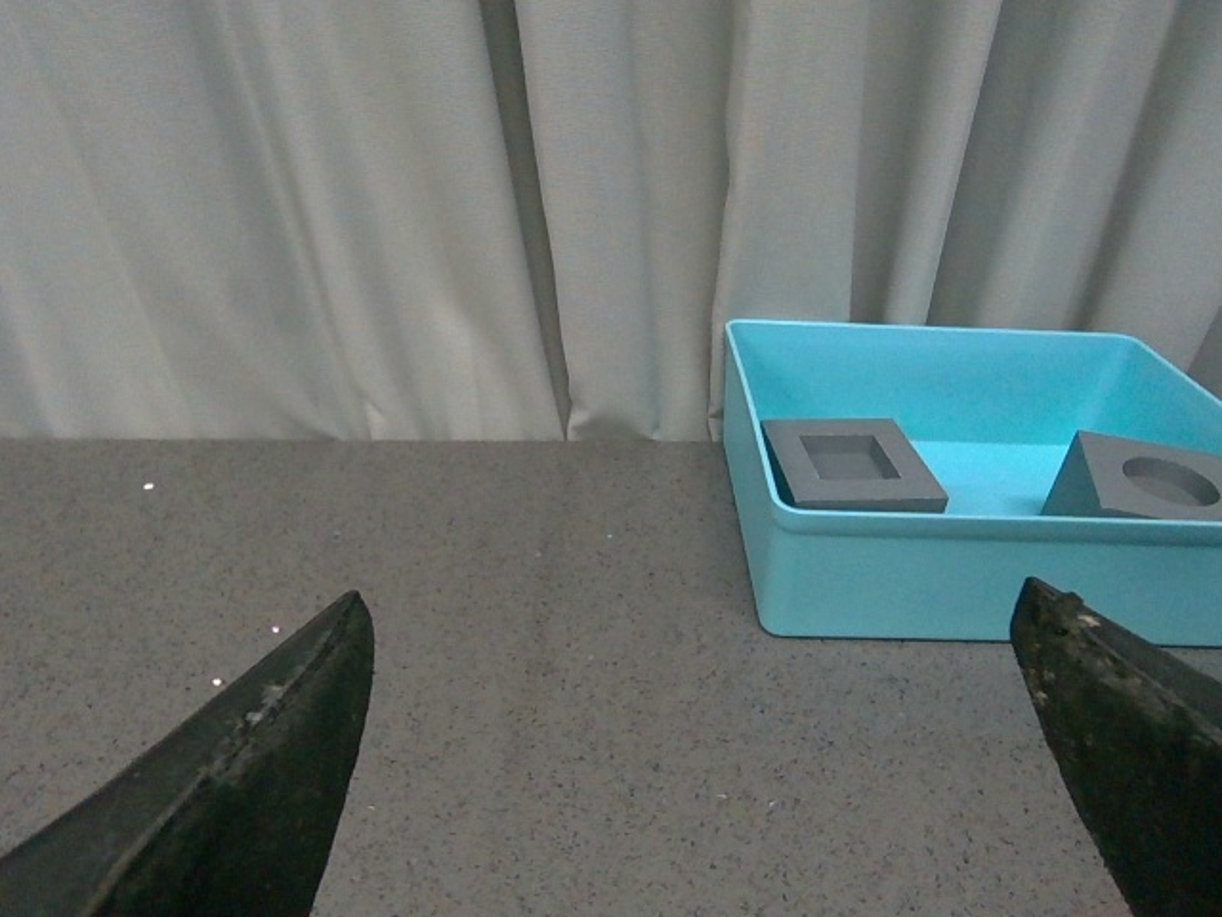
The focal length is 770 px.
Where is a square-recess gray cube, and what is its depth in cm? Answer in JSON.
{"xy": [837, 463], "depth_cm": 47.4}
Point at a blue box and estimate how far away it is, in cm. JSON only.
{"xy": [871, 583], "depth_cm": 41.6}
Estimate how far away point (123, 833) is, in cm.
6.1
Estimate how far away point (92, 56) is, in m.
0.455
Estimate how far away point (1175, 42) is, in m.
0.509
